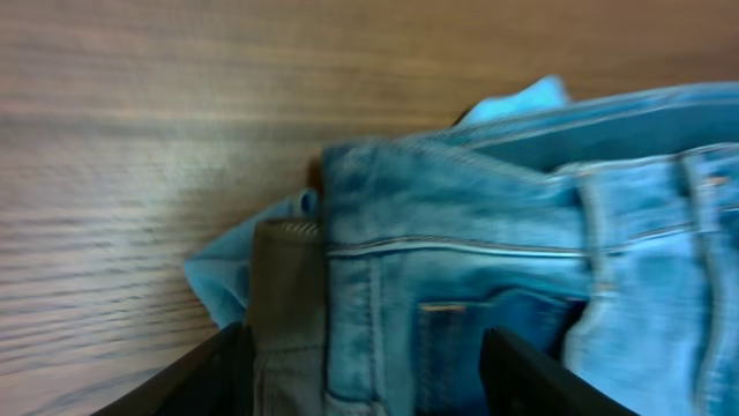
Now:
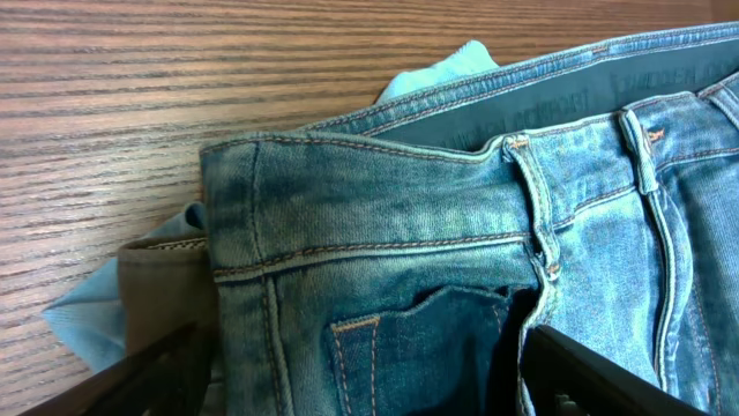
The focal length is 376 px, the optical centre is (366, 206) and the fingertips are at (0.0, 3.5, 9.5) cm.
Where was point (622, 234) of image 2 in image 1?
[673, 269]
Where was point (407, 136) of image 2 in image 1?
[490, 155]
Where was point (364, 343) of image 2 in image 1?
[445, 325]
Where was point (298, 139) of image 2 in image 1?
[405, 147]
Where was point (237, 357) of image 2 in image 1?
[341, 316]
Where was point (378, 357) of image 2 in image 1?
[454, 340]
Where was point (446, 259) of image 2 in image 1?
[516, 263]
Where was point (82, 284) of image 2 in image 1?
[212, 244]
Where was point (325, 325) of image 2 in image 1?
[414, 302]
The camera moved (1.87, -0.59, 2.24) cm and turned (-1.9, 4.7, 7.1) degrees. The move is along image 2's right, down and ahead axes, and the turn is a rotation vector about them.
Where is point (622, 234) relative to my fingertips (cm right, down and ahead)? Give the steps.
Same point in image 1: (673, 269)
Lens distortion: small
Corrected for the turn = (673, 269) rotated by (1.9, -4.7, -7.1) degrees = (628, 219)
Disparity in y = 219 - 234 = -15 px
Pixels from centre = 219 - 206 = 13 px
Depth = (focal length · move down - pixels from centre · move ahead) / disparity = (376 · (-0.59) - 13 · 2.24) / (-15) = (-221.84 - 29.12) / (-15) = -250.96 / (-15) = 16.7 cm
Right of the camera = (x - centre x) · depth / focal length = (622 - 366) · 16.7 / 376 = 11.4 cm
Down from the camera = (y - centre y) · depth / focal length = (234 - 206) · 16.7 / 376 = 1.2 cm
Offset = (right, down, depth) - fingertips = (11.4, 1.2, 16.7) - (0.0, 3.5, 9.5) = (11.4, -2.3, 7.2) cm
Between the fingers? no
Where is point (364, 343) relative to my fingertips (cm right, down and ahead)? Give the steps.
Same point in image 1: (445, 325)
Lens distortion: small
Corrected for the turn = (445, 325) rotated by (1.9, -4.7, -7.1) degrees = (426, 301)
Disparity in x = 426 - 364 = 62 px
Pixels from centre = 426 - 366 = 60 px
Depth = (focal length · move right - pixels from centre · move ahead) / disparity = (376 · 1.87 - 60 · 2.24) / 62 = (703.12 - 134.4) / 62 = 568.72 / 62 = 9.2 cm
Right of the camera = (x - centre x) · depth / focal length = (364 - 366) · 9.2 / 376 = 0.0 cm
Down from the camera = (y - centre y) · depth / focal length = (343 - 206) · 9.2 / 376 = 3.4 cm
Offset = (right, down, depth) - fingertips = (0.0, 3.4, 9.2) - (0.0, 3.5, 9.5) = (0.0, -0.1, -0.3) cm
Between the fingers? yes
